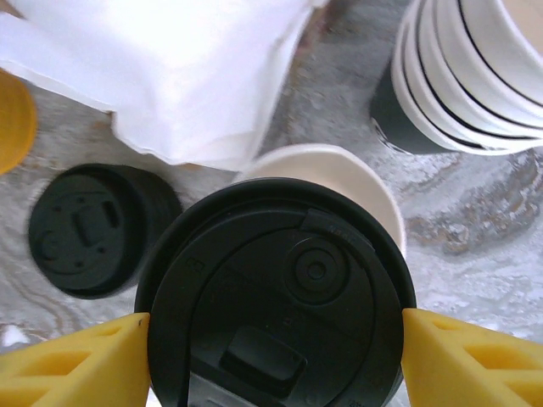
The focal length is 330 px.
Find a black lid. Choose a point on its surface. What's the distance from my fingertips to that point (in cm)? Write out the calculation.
Where the fingertips would meet: at (276, 329), depth ≈ 9.3 cm
Black lid: at (276, 288), depth ≈ 9.2 cm
Ahead = object depth − fingertip depth = 9.2 − 9.3 = -0.1 cm
Right of the fingertips ≈ 0.0 cm
Down from the fingertips ≈ -1.2 cm
Total distance = √(ahead² + right² + down²) = √((-0.1)² + 0.0² + (-1.2)²) = 1.2 cm
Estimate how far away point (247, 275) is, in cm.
9.2
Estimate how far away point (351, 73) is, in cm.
25.6
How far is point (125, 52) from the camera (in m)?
0.23
